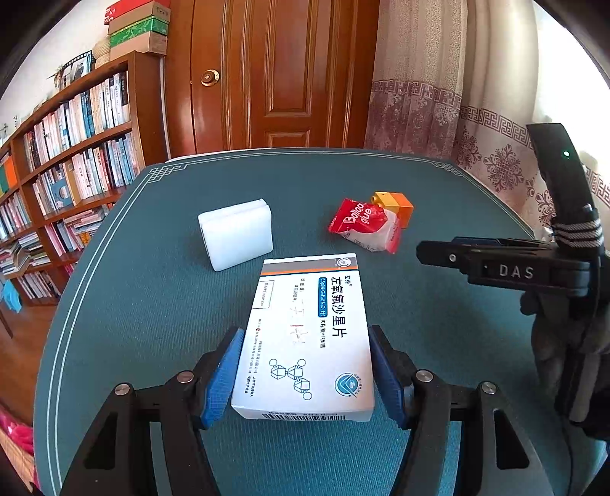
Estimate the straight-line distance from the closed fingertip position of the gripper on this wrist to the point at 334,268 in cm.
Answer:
4.0

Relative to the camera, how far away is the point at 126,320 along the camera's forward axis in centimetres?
15.2

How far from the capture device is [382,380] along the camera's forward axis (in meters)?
0.088

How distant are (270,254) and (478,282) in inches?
6.80

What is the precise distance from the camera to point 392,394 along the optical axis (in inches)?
2.90

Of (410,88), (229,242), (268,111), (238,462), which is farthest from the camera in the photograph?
(268,111)

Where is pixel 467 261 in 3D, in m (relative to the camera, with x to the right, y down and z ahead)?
(0.097, -0.004, 0.118)

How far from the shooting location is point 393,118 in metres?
0.585

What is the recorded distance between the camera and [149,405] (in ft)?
0.197

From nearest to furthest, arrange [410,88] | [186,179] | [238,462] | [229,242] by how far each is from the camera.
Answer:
[238,462]
[229,242]
[186,179]
[410,88]

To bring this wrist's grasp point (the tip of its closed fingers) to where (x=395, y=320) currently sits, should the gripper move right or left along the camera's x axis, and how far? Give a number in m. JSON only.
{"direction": "right", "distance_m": 0.070}

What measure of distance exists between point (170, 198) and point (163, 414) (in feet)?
1.035

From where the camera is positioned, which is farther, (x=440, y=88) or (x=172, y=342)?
(x=440, y=88)

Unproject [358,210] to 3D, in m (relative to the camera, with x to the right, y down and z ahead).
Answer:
(0.053, -0.059, 0.232)

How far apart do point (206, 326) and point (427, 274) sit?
8.11 inches

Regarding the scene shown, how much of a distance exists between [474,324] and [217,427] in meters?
0.219

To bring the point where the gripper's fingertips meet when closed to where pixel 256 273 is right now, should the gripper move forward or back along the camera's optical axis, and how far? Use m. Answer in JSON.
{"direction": "forward", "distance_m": 0.070}

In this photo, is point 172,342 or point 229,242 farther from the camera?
point 229,242

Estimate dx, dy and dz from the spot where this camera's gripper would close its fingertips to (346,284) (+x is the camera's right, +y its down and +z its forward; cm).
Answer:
(2.3, -2.6, 0.3)

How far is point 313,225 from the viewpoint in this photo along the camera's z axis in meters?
0.255

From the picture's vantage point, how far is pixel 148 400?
6.2 cm

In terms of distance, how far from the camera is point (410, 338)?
0.163m

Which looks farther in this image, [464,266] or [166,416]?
[464,266]

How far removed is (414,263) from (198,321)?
0.208m

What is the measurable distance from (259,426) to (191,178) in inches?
14.30

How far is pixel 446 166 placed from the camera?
0.487 m

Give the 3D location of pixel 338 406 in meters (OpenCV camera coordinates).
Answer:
(0.013, 0.057, 0.084)
